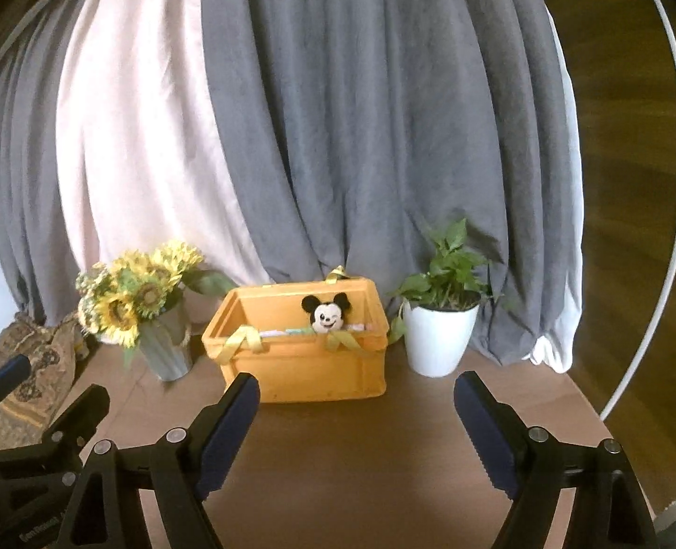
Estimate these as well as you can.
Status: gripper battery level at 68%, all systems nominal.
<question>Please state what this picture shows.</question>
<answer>The picture shows a robot gripper in front of a brown surface holding an orange bin, a container of yellow flowers and a potted green plant, with curtains behind them.</answer>
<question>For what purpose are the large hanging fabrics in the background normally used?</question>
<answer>Covering windows and blocking light</answer>
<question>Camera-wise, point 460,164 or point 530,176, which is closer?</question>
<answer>Point 530,176 is nearer.</answer>
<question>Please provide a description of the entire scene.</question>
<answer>An orange bin with a Mickey Mouse toy in it stands on a brown surface between a container of sunflowers and a green plant in a white pot. Grey and pale pink curtains hang behind these items, and a patterned fabric lies at the left. Dark gripper fingers extend into the foreground.</answer>
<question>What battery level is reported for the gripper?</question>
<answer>The reported gripper battery level is 68%.</answer>
